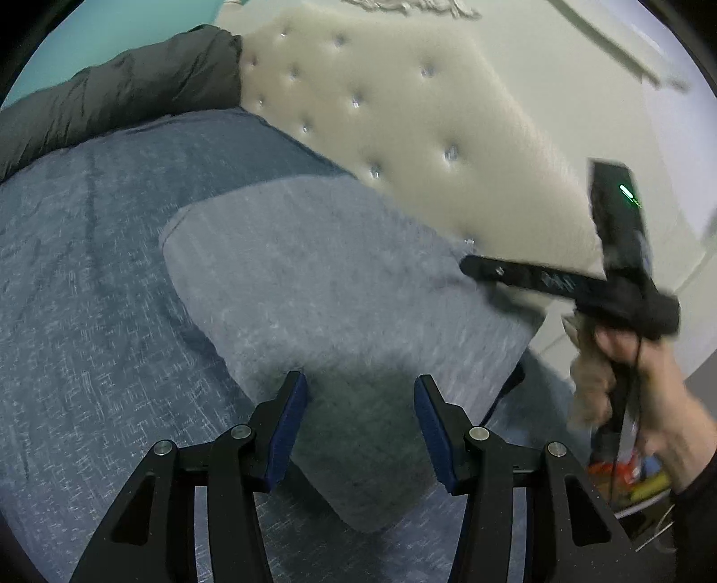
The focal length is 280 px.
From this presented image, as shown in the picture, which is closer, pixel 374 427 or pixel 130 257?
pixel 374 427

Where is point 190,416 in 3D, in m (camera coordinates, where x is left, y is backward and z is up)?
(0.126, -0.171, -0.080)

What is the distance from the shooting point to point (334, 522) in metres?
0.156

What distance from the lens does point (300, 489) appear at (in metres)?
0.165

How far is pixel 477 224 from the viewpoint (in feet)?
1.139

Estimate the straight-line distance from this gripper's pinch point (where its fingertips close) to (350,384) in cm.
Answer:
1.3

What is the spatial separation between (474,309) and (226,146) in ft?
1.605

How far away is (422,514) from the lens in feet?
0.579

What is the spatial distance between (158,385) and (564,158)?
49.2 centimetres

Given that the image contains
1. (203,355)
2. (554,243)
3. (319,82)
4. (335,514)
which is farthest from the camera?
(319,82)

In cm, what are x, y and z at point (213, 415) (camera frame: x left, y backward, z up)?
(10.7, -17.8, -7.9)

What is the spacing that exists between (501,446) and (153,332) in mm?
259

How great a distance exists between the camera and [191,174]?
1.119 ft

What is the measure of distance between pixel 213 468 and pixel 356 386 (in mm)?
94

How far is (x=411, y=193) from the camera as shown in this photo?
39.1cm

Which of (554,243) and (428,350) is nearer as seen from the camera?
(428,350)

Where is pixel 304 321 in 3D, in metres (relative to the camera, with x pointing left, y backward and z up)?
(0.030, -0.160, -0.007)

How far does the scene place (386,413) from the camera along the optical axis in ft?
0.447

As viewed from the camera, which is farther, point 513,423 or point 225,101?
point 225,101

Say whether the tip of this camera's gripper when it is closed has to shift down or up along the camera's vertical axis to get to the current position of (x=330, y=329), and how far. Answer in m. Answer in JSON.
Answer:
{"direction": "up", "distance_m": 0.023}

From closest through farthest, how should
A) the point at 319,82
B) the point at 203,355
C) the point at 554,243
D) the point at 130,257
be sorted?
the point at 203,355 → the point at 130,257 → the point at 554,243 → the point at 319,82

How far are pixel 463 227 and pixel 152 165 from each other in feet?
1.681

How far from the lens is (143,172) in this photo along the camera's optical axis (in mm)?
312

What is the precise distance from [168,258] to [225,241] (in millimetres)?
62

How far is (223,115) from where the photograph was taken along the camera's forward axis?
476 millimetres

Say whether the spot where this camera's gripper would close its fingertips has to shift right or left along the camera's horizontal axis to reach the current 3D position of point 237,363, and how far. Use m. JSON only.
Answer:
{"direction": "left", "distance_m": 0.065}

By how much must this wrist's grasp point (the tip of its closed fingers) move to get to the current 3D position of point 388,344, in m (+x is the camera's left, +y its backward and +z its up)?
(-0.019, -0.034, 0.014)
